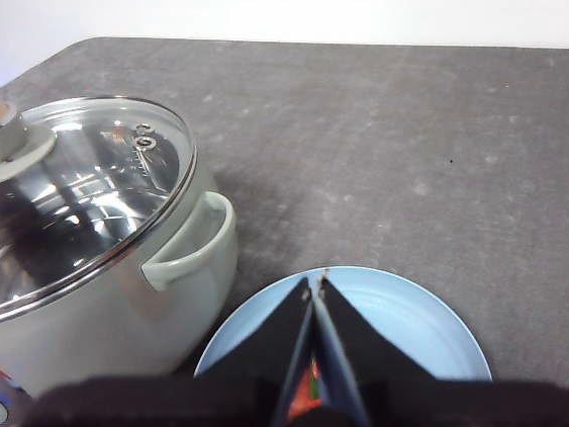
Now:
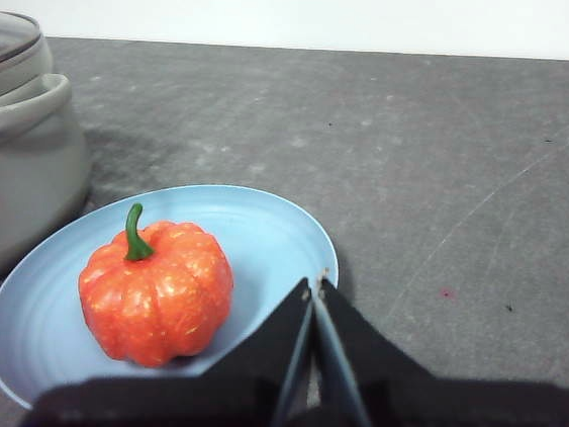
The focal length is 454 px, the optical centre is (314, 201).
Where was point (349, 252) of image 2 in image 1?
[494, 348]
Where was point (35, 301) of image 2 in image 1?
hidden
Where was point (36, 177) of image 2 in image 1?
[208, 288]
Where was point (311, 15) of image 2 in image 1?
[418, 9]
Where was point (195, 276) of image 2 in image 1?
hidden
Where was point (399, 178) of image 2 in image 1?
[537, 243]
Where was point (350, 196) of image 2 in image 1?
[485, 268]
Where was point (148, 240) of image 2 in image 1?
hidden
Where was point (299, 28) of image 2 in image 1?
[404, 23]
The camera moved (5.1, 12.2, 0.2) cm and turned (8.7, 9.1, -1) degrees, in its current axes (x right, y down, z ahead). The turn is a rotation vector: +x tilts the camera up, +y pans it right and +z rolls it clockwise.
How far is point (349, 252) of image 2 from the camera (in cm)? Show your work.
Same point in image 1: (494, 348)
Lens distortion: small
Without the rotation = (494, 348) rotated by (-8.7, -9.1, 1) degrees = (420, 422)
Shift in y = 422 - 252 = 170 px
Pixels from centre = 422 - 201 = 221 px
Depth = (focal length * move down - pixels from centre * move ahead) / shift = (454 * 12.2 - 221 * 0.2) / 170 = (5538.8 - 44.2) / 170 = 5494.6 / 170 = 32.3 cm
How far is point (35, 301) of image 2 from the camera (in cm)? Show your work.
Same point in image 1: hidden, so can't triangulate
Depth by eye ~ 28.0 cm
